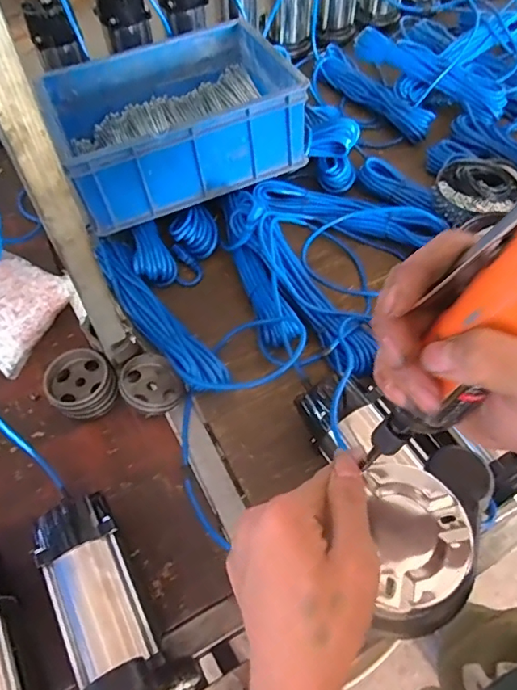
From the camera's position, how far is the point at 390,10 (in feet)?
4.28

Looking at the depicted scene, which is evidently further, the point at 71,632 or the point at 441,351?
the point at 71,632

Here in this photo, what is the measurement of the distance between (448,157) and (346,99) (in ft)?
0.99

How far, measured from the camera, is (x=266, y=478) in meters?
0.67

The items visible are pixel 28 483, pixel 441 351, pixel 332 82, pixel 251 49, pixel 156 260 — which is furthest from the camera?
pixel 332 82

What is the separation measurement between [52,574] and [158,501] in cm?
15.7

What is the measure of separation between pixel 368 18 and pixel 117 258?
0.99 meters

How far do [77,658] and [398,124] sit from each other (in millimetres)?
1032

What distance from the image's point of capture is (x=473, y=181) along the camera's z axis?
2.812 ft

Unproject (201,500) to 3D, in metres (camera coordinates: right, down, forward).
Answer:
(-0.073, 0.201, 0.656)

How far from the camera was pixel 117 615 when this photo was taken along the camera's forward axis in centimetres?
52.7

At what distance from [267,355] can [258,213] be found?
21.8 cm

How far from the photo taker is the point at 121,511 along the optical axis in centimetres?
66.2

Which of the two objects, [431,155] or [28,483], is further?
[431,155]

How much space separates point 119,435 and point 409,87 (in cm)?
93.5

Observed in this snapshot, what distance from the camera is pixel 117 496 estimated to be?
67.2cm

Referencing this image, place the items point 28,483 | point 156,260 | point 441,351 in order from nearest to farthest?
1. point 441,351
2. point 28,483
3. point 156,260

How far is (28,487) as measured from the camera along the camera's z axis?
2.220 feet

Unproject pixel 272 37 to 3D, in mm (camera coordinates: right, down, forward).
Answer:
(34, -737, 1221)

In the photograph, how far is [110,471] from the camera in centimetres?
69.1

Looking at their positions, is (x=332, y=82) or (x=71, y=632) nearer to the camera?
(x=71, y=632)

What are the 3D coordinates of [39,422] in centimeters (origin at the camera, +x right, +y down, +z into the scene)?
(-32.3, 11.4, 74.9)

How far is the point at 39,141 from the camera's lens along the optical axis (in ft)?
1.47
